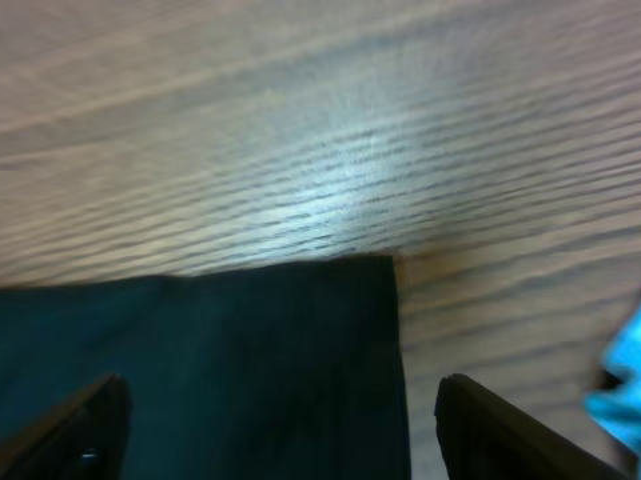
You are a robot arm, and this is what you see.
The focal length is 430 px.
(1) Give me the range from the camera to the surface at (620, 75).
Solution: 5.9 inches
(2) How far is the surface at (528, 64) from me, looking through this camera?
Solution: 6.0 inches
(3) Please report the distance between the lens and the surface at (457, 135).
Solution: 6.1 inches
